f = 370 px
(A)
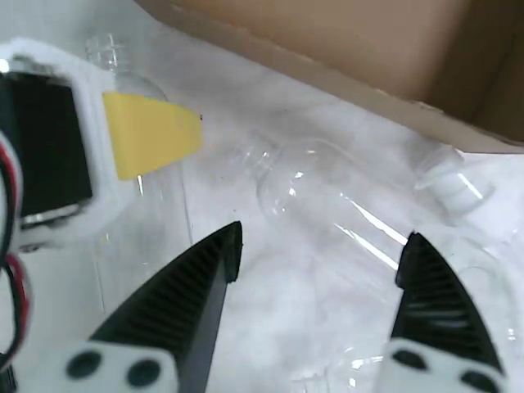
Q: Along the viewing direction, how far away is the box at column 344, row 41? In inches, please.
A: 7.2 inches
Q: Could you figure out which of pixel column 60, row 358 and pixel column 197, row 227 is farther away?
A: pixel column 197, row 227
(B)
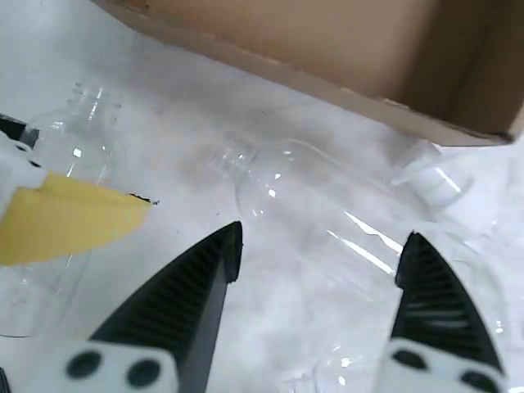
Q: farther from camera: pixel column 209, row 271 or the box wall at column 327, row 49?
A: the box wall at column 327, row 49
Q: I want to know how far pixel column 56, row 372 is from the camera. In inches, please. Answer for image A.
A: 2.7 inches
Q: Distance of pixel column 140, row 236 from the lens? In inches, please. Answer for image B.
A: 7.6 inches
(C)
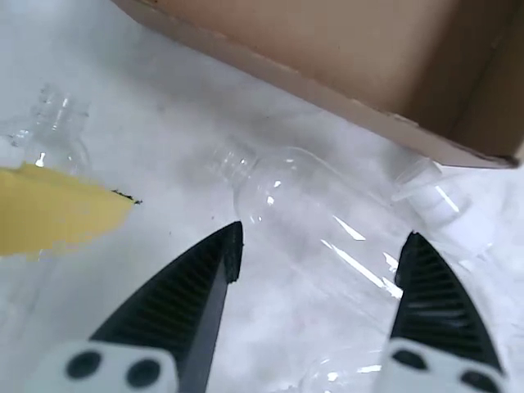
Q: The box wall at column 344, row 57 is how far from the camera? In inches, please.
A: 7.2 inches
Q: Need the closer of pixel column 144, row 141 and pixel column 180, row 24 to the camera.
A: pixel column 180, row 24
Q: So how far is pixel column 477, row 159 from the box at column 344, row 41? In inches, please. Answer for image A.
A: 3.5 inches
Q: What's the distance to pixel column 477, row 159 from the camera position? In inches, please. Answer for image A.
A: 7.3 inches
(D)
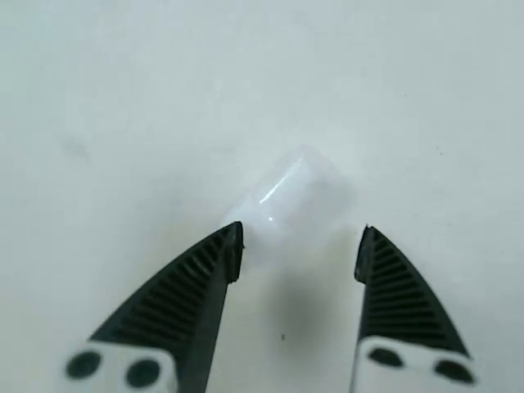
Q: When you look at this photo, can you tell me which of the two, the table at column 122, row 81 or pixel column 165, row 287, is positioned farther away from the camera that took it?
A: the table at column 122, row 81
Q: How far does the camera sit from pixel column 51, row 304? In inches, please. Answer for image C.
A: 7.7 inches
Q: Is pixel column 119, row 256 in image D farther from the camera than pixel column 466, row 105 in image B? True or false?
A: true
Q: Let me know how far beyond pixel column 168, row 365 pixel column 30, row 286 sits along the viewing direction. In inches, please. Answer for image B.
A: 5.1 inches
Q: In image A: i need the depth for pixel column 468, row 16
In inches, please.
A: 7.0 inches
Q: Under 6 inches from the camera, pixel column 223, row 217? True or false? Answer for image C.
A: false
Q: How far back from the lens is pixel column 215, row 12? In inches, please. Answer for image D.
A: 7.1 inches
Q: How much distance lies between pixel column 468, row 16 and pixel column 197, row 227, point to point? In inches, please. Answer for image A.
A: 6.7 inches
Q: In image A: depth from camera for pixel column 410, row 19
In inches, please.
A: 7.1 inches
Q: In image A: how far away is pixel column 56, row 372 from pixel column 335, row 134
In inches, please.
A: 6.0 inches
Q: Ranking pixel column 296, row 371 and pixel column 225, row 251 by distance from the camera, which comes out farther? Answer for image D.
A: pixel column 296, row 371
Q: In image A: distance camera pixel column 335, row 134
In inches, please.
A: 7.4 inches
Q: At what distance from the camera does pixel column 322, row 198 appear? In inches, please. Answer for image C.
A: 7.4 inches
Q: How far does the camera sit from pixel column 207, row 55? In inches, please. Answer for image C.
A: 7.3 inches
